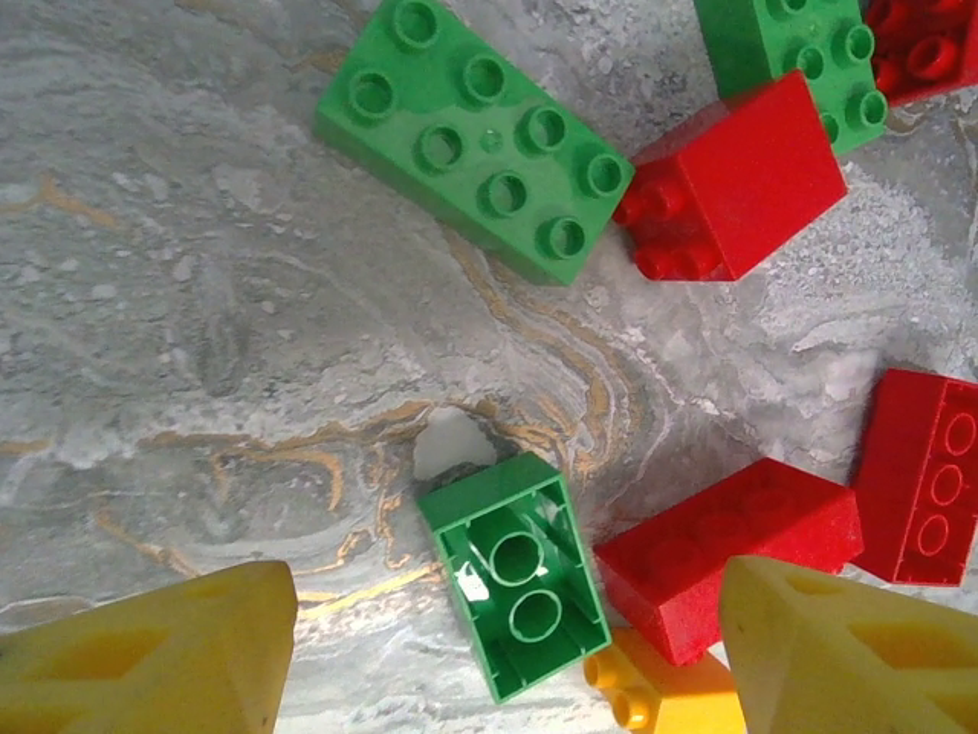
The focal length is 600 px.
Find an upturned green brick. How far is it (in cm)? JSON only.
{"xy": [520, 589], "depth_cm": 14.0}
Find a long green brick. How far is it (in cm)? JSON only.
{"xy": [474, 138], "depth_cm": 12.2}
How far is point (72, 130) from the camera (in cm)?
11.5
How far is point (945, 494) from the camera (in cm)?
18.4
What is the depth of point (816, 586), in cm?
7.8
